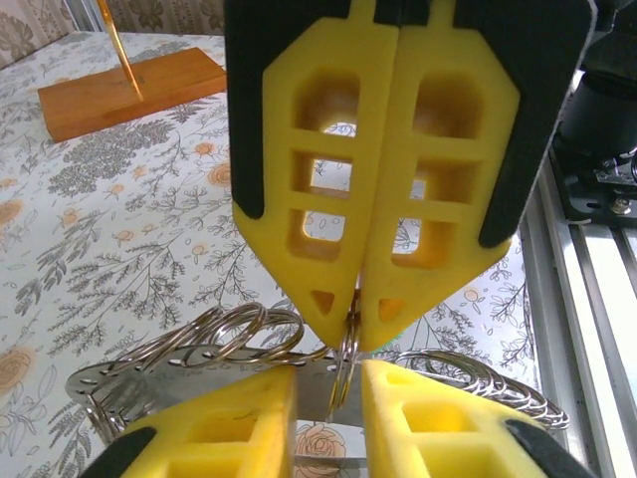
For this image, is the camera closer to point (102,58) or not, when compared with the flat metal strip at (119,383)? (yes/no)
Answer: No
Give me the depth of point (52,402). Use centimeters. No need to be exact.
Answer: 22 centimeters
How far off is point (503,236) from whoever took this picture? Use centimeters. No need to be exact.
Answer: 7 centimeters
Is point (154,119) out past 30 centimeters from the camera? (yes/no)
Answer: Yes
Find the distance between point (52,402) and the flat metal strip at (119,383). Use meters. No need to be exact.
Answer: 0.18 meters
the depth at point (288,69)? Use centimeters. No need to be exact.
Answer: 6 centimeters
